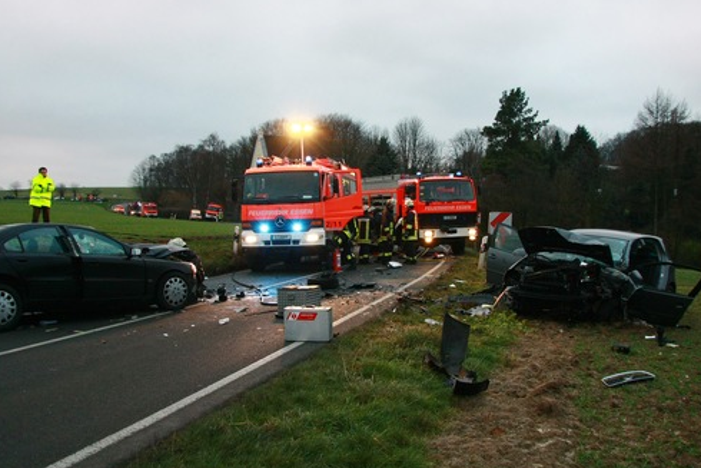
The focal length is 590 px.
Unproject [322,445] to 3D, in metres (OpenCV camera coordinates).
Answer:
(-0.18, 1.39, 3.85)

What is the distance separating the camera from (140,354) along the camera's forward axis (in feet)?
22.1

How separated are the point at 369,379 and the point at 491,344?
252cm

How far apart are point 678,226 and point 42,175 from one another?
1492 inches

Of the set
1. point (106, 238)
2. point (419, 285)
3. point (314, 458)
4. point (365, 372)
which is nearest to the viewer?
point (314, 458)

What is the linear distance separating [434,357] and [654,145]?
4193 cm

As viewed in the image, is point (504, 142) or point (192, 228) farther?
point (504, 142)

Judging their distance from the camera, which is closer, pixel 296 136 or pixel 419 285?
pixel 419 285

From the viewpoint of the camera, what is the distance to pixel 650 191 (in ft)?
138

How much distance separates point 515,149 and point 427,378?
199 ft

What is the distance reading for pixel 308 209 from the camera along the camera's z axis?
15.0 metres

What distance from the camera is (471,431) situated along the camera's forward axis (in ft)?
14.6

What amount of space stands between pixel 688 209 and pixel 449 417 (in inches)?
1599

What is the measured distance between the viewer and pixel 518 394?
17.6ft

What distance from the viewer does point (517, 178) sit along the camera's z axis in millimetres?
52768

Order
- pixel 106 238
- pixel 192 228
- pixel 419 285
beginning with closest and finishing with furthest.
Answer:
pixel 106 238
pixel 419 285
pixel 192 228

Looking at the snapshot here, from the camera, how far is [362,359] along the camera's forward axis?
606cm

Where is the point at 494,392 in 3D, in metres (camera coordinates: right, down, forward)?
(1.33, 1.47, 5.46)

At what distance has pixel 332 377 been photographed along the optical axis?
5.49 meters

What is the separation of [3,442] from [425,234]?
18.7 meters

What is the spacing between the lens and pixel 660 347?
291 inches

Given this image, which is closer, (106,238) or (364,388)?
(364,388)

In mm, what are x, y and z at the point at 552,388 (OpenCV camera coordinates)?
(1871, 1429, 5452)
